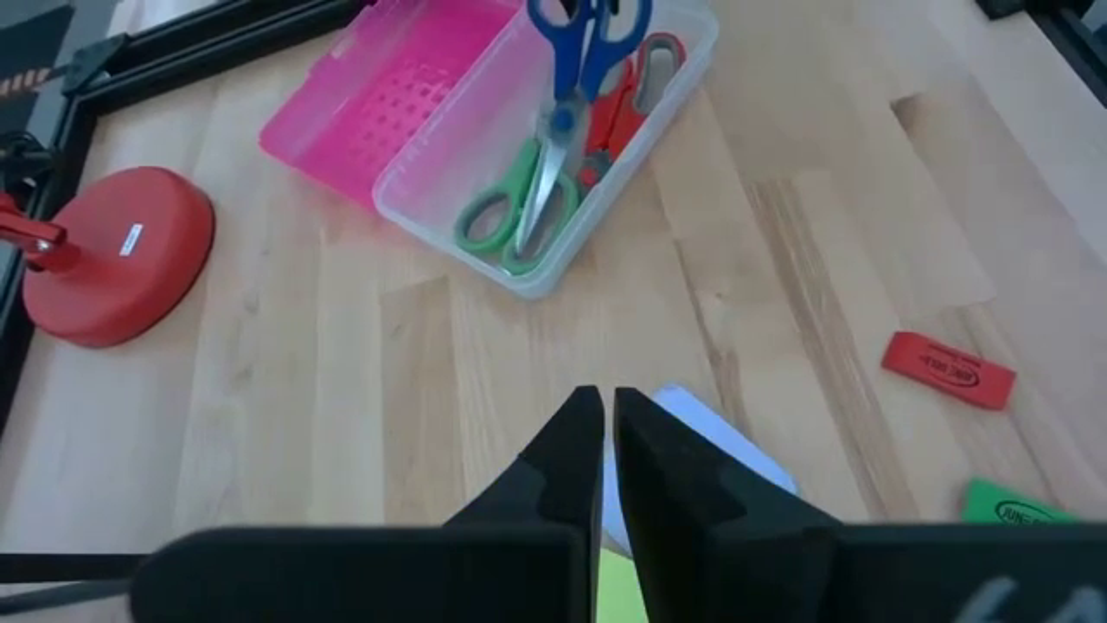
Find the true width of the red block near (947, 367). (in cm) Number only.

2.1

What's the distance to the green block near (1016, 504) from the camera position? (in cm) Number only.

22.6

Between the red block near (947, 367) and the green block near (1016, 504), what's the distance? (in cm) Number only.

6.0

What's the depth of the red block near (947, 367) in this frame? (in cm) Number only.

25.3

